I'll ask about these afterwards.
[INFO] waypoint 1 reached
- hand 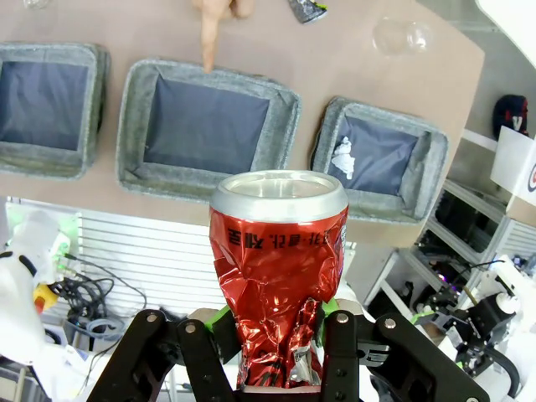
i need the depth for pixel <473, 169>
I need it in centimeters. The depth is 191.6 centimetres.
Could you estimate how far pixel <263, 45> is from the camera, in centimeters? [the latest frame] It's 49.3 centimetres away.
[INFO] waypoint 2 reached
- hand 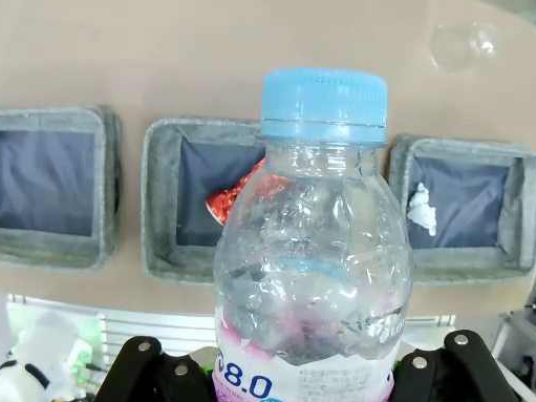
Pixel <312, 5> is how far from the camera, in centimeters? Around 52.7 centimetres.
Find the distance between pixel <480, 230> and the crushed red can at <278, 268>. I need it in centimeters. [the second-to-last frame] That's roughly 229.2 centimetres.
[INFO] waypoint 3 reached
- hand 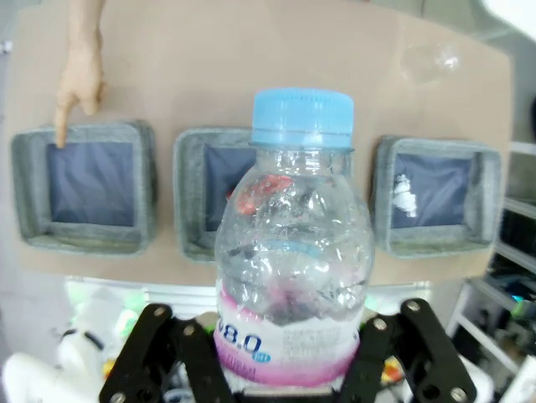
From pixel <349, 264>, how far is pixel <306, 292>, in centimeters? Best guess: 1.7 centimetres.
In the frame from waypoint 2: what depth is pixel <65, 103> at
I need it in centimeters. It's 51.5 centimetres away.
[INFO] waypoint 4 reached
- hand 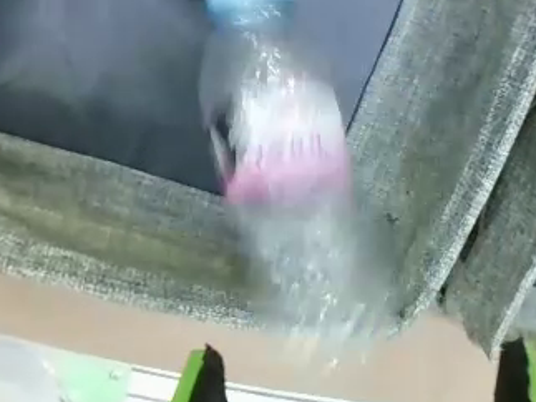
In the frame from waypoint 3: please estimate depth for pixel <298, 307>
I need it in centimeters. It's roughly 8.8 centimetres from the lens.
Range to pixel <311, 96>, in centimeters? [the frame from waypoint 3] Estimated at 8.7 centimetres.
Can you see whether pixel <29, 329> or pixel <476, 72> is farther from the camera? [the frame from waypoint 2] Pixel <29, 329> sits farther back.
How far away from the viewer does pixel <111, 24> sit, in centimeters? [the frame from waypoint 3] 44.7 centimetres from the camera.
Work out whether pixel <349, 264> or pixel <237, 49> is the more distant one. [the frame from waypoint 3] Pixel <237, 49> is deeper.
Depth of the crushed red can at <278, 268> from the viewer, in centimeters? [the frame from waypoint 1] It's 10.8 centimetres away.
